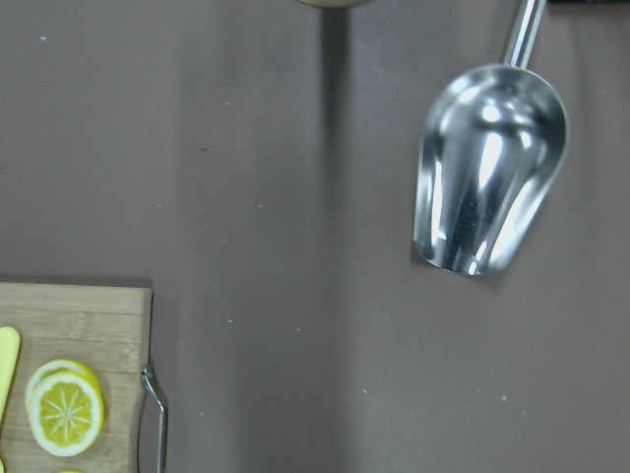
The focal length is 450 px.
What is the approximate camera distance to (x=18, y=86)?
40.6cm

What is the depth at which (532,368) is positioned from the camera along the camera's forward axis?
34.0cm

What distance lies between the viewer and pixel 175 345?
14.49 inches

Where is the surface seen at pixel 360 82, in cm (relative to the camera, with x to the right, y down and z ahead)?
(3.7, -12.5, 37.4)

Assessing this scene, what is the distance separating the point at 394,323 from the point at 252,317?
11.2cm

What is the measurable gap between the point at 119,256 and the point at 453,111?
0.289 metres

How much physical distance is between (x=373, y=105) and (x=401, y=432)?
0.256 m

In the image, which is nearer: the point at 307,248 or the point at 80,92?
the point at 307,248

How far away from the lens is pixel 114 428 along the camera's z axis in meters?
0.348

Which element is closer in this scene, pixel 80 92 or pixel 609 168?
pixel 609 168

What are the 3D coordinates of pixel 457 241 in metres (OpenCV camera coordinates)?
(0.104, 0.005, 0.336)

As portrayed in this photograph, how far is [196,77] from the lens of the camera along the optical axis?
0.389m

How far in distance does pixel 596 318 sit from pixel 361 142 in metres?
0.222

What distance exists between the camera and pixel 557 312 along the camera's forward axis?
34.2 cm

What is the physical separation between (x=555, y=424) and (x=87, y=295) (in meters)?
0.371

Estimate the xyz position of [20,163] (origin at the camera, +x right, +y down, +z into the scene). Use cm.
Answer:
(-26.0, -6.3, 39.8)

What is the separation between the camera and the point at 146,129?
1.275 feet

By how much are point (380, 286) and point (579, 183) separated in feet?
0.562

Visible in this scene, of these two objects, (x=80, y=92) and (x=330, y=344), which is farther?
(x=80, y=92)

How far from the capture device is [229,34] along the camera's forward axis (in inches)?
15.33

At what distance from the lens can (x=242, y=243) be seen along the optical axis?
14.59 inches
